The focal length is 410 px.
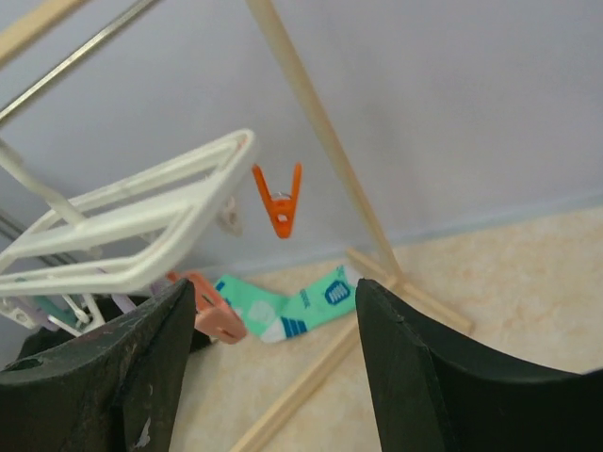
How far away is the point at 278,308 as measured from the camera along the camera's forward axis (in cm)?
76.7

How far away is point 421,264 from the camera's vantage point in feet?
2.357

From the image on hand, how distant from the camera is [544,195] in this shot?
0.685 meters

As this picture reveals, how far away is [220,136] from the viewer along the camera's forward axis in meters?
0.661

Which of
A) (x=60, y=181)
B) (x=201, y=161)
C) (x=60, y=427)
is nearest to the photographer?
(x=60, y=427)

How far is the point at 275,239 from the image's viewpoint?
844mm

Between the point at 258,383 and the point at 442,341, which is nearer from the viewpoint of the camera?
the point at 442,341

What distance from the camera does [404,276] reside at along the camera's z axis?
0.717 m

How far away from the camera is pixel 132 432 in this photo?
84 millimetres

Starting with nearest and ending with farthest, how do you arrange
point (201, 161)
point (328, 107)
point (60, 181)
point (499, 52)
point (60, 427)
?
point (60, 427) < point (201, 161) < point (499, 52) < point (328, 107) < point (60, 181)

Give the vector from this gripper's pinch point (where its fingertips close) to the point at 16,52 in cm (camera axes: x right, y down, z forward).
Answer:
(-19.2, -14.4, 13.0)

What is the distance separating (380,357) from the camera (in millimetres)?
115

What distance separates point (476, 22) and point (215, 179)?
427 millimetres

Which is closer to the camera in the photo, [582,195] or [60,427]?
[60,427]

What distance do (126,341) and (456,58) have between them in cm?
56.2

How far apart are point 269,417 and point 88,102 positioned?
57.2cm

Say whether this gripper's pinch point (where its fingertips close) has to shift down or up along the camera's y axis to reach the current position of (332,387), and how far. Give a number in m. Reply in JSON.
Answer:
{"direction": "down", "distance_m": 0.234}

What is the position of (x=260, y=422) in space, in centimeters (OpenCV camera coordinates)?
(-6.4, 30.6, 62.8)

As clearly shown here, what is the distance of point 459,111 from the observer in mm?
589

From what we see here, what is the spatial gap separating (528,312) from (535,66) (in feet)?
1.102

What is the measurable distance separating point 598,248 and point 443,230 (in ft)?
0.752

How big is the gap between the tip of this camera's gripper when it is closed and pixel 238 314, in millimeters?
679

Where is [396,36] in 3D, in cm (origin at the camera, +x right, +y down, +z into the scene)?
(11.9, -24.0, 51.8)

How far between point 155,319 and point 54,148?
2.424ft

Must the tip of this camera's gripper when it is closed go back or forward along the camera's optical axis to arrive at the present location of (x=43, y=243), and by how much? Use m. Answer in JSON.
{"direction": "forward", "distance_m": 0.201}

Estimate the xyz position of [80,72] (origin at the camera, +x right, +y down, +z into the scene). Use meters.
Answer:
(-0.329, -0.229, 0.591)

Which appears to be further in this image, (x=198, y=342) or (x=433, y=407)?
(x=198, y=342)
